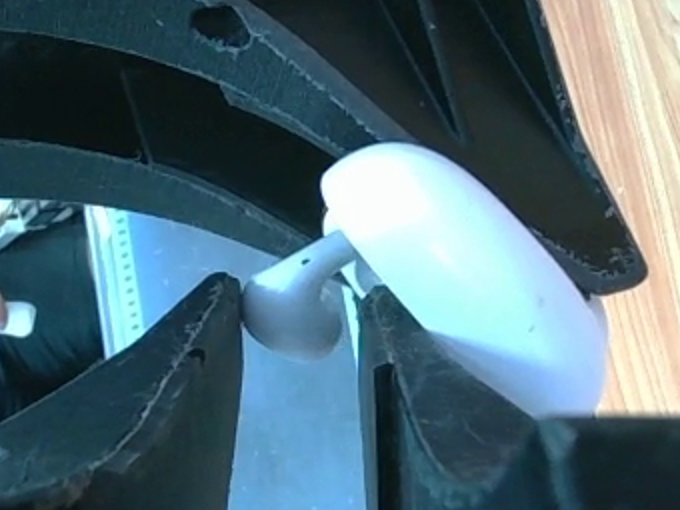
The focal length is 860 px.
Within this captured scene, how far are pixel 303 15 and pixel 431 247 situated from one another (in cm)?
4.9

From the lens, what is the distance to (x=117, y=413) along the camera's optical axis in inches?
3.53

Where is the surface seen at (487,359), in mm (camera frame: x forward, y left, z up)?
(124, -21, -15)

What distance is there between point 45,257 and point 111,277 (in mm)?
229

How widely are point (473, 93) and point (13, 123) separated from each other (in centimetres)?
8.4

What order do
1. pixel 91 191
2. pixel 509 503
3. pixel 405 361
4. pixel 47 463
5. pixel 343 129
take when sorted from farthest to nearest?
pixel 91 191 > pixel 343 129 > pixel 405 361 > pixel 47 463 > pixel 509 503

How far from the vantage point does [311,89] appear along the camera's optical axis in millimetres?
133

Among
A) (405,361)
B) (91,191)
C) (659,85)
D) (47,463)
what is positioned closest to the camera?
(47,463)

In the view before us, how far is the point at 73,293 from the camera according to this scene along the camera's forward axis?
1012mm

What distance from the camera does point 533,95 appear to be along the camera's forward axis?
0.504 feet

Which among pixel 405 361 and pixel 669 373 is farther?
pixel 669 373

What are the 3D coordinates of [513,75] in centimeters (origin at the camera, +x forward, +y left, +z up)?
(15.4, -3.1, 3.3)

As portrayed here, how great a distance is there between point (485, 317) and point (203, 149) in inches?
2.71

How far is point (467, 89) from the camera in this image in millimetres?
149

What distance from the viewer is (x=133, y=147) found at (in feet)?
0.529

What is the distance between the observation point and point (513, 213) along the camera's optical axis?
5.60 inches

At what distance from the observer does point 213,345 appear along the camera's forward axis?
12.1 centimetres

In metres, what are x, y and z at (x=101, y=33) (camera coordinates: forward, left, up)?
(0.131, 0.037, 0.035)

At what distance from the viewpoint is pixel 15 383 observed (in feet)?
3.608

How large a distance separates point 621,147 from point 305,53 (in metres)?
0.223

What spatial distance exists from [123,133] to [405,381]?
0.089 metres

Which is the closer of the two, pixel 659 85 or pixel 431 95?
pixel 431 95

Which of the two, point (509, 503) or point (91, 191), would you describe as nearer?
point (509, 503)
